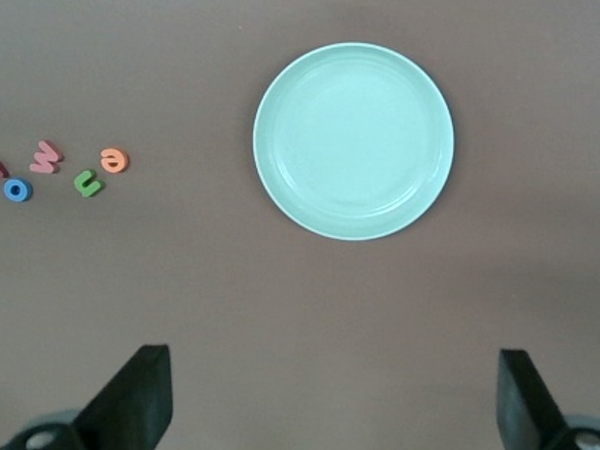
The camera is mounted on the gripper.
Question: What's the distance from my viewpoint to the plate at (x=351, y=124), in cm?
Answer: About 56.7cm.

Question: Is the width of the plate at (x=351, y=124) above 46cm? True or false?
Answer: False.

